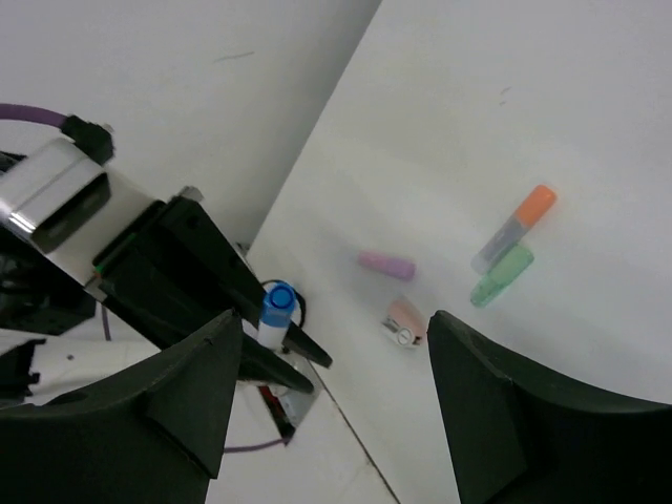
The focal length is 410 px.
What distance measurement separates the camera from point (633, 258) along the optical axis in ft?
1.238

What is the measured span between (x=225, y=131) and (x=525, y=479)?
2.719ft

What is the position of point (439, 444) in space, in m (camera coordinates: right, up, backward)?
(0.111, -0.218, -0.476)

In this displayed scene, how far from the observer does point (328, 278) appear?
2.222 ft

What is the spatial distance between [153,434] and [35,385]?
0.516 metres

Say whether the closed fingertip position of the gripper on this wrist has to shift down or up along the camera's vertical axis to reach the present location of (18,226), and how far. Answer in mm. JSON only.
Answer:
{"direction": "up", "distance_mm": 35}

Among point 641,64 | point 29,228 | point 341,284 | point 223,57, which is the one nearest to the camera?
point 29,228

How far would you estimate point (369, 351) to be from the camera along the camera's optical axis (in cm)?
58.3

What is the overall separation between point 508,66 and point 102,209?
49.9cm

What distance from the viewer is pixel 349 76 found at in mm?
754

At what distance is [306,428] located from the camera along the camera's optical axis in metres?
0.635

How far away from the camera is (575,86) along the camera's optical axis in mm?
449

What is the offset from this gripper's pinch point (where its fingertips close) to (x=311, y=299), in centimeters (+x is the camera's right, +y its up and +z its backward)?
(-5.2, -5.0, -54.9)

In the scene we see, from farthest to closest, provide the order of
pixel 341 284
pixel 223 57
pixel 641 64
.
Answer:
pixel 223 57
pixel 341 284
pixel 641 64

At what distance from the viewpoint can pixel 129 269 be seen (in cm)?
20.5

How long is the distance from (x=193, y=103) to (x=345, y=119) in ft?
0.918

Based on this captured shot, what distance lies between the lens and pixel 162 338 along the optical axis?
9.22 inches

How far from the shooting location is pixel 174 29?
0.670 metres

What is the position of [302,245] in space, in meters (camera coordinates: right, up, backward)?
(-0.073, 0.021, -0.745)

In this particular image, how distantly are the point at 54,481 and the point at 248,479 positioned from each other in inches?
29.71

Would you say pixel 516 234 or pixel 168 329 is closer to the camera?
pixel 168 329

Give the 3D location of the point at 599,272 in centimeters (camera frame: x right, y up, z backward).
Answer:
(24.7, -1.5, -39.6)

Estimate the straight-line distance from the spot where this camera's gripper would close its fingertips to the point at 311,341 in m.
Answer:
0.097

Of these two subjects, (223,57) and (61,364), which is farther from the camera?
(223,57)

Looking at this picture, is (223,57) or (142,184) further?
(142,184)

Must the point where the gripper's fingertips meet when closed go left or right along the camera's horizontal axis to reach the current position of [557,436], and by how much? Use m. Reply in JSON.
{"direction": "right", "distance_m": 0.035}

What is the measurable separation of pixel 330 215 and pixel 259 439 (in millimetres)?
404
